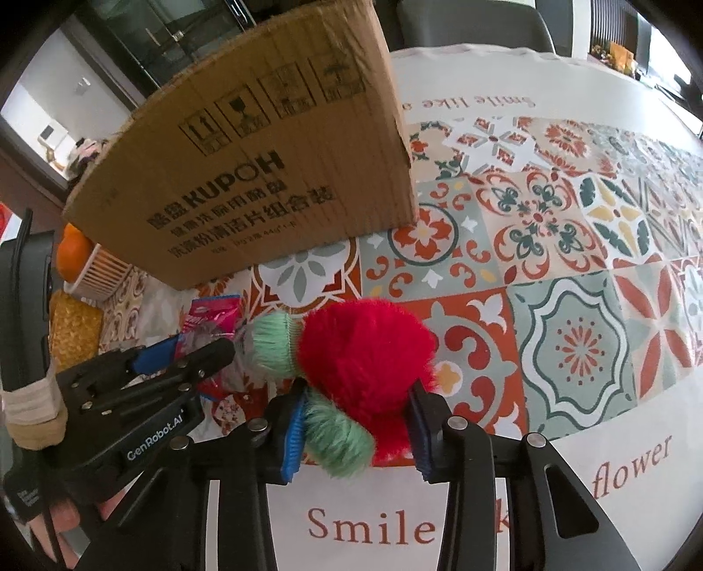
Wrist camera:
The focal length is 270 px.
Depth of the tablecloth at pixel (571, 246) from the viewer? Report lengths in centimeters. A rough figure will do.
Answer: 14cm.
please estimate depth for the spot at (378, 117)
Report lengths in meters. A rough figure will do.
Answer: 0.10m.
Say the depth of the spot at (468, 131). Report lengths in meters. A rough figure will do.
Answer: 0.21m.
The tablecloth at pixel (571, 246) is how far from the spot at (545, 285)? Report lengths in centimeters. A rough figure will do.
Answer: 4cm.
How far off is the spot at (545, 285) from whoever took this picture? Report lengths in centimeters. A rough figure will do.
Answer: 14cm.
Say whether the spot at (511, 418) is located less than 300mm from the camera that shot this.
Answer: Yes.
